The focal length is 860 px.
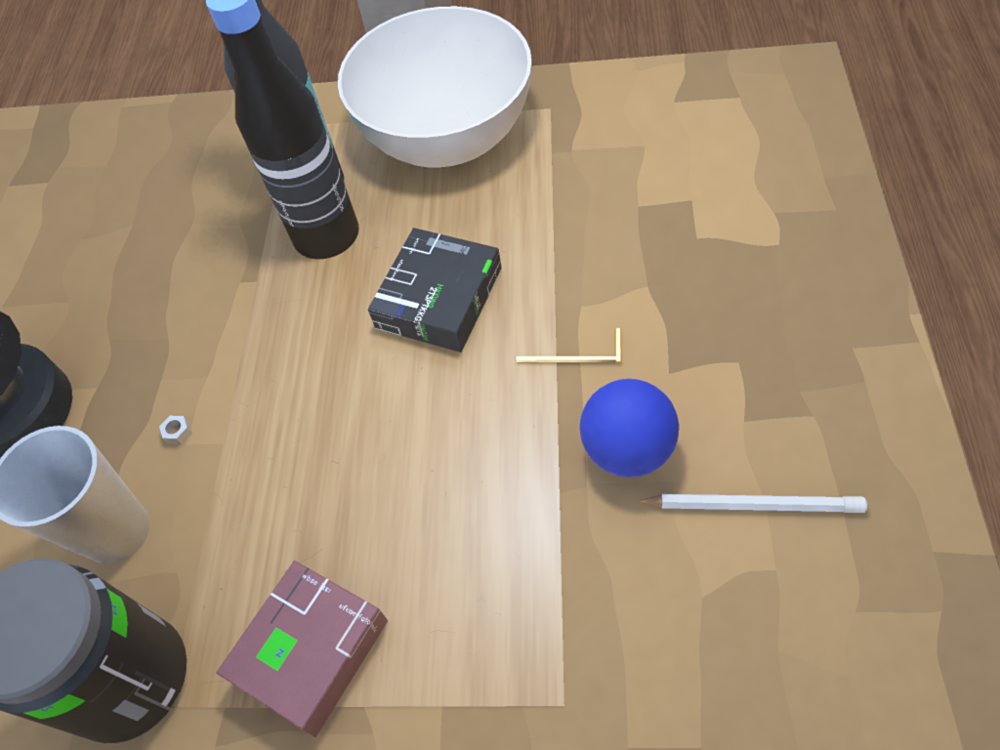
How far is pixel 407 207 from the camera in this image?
76.0 centimetres

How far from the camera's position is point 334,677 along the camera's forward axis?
523mm

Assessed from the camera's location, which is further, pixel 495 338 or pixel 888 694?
pixel 495 338

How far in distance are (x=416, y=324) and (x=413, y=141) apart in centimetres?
15.8

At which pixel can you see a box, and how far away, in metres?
(436, 289), 0.673 metres

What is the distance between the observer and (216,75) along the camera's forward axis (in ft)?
7.406

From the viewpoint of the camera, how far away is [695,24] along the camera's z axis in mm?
2172

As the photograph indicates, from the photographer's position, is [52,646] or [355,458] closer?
[52,646]

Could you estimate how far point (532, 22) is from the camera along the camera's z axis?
2241 mm

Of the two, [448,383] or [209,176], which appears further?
[209,176]

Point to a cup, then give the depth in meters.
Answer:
(56, 481), 0.588 meters

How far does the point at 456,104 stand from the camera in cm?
81.7

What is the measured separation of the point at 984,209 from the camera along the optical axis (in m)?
1.777

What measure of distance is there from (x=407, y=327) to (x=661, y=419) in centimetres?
21.9

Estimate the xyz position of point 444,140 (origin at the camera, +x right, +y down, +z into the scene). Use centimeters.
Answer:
(-4.5, -19.1, 70.1)

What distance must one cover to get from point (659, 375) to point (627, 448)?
10.7 centimetres

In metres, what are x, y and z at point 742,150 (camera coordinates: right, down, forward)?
(0.213, -0.197, 0.756)

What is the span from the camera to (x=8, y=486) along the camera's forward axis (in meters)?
0.552

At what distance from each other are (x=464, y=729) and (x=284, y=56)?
1.629ft
